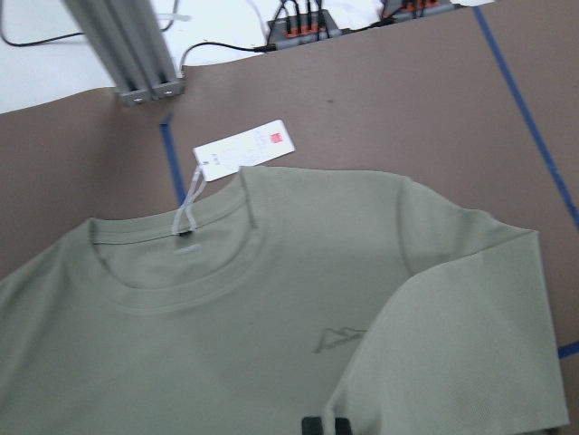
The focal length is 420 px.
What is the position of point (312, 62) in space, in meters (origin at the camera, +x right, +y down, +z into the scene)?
(0.025, -0.179, 0.487)

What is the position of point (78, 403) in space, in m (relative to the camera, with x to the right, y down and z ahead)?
(-0.191, 0.169, 0.375)

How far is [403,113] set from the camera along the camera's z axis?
0.474 metres

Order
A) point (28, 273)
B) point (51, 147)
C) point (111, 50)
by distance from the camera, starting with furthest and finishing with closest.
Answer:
point (51, 147), point (28, 273), point (111, 50)

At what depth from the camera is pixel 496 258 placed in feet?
1.401

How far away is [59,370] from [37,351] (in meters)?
0.028

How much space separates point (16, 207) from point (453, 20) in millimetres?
538

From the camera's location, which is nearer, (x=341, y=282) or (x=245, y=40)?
(x=341, y=282)

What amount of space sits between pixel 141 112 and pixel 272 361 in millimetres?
296

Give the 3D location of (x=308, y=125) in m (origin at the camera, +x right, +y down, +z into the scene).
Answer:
(0.020, -0.100, 0.464)

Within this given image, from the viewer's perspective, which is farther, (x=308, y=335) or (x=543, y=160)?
(x=543, y=160)

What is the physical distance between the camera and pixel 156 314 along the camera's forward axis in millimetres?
401

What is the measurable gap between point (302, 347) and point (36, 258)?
27.3cm

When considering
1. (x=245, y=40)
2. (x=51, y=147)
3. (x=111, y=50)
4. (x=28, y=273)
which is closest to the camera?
(x=111, y=50)

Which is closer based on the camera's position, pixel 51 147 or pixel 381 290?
pixel 381 290

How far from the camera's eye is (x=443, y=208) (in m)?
0.444

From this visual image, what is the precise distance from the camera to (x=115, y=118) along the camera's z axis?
45.5 cm

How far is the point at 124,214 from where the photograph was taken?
42.7 cm

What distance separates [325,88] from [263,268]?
218 millimetres

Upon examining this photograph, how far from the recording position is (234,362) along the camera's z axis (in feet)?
1.280

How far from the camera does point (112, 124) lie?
452mm

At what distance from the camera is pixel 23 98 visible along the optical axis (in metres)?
0.567

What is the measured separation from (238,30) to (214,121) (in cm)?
21.6
